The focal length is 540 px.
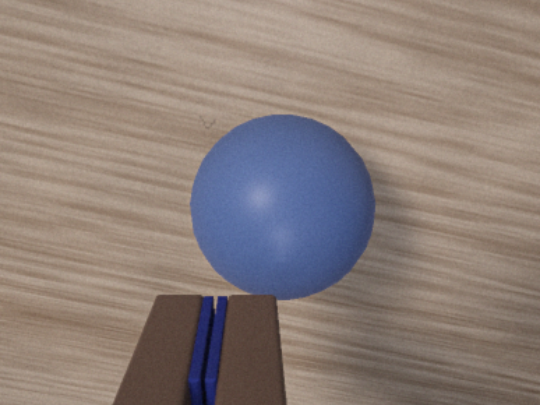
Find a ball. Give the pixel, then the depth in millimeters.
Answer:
(282,207), 91 millimeters

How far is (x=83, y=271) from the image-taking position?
14.6cm

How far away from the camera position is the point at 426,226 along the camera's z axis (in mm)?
133

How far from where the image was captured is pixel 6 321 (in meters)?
0.158

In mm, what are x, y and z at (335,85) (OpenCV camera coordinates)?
(14, -25, 114)

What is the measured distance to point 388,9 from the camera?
10.5 centimetres

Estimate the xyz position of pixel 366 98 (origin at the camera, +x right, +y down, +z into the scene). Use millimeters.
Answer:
(21, -22, 115)

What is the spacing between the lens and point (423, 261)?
14.0 centimetres

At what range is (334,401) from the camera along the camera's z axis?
0.172 m

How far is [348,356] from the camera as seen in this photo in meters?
0.160

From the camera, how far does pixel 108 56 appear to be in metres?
0.112
